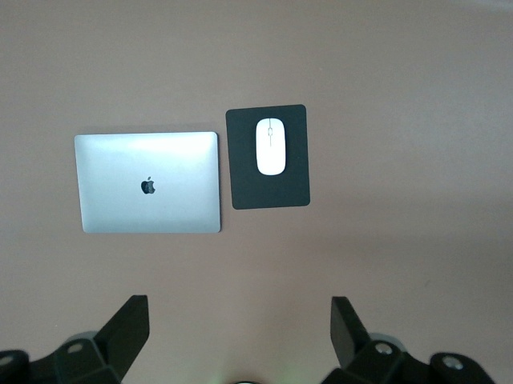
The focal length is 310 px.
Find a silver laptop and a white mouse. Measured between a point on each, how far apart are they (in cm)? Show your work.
Silver laptop: at (147, 183), depth ≈ 65.5 cm
White mouse: at (271, 158), depth ≈ 63.3 cm
Gap across the image ≈ 26.6 cm
Depth gap = 65.5 − 63.3 = 2.2 cm
Total distance = √(gap across the image² + depth gap²) = √(26.6² + 2.2²) = 26.7 cm
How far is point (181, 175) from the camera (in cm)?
64.9
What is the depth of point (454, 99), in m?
0.616
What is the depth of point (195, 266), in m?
0.684
